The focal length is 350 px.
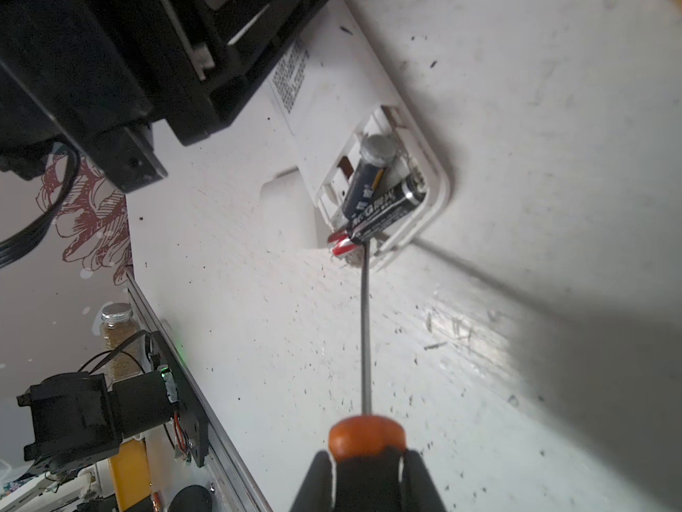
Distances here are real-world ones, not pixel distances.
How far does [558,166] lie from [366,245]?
0.070 meters

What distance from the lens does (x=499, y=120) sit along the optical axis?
3.78 inches

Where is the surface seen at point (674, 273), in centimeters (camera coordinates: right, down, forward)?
(7.2, 0.4, 7.0)

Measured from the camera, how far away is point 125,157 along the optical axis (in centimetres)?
10.0

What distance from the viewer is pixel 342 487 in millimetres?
72

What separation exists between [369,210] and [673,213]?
3.27 inches

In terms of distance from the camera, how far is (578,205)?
3.27 inches

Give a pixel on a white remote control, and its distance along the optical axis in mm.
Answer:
[329, 85], 129 mm

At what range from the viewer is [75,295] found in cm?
66.1

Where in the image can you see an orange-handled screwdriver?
(365,340)

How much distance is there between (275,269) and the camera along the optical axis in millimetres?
218

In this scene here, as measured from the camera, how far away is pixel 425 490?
6.6 centimetres

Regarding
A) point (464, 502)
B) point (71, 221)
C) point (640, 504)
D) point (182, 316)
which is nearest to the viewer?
point (640, 504)

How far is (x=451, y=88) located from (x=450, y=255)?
4.9 centimetres

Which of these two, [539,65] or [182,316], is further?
[182,316]

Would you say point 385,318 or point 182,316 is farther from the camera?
point 182,316

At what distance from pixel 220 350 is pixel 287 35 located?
27.1cm

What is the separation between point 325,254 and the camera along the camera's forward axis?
17.4 centimetres

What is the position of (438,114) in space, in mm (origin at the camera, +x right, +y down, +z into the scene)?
(32, -42, 112)
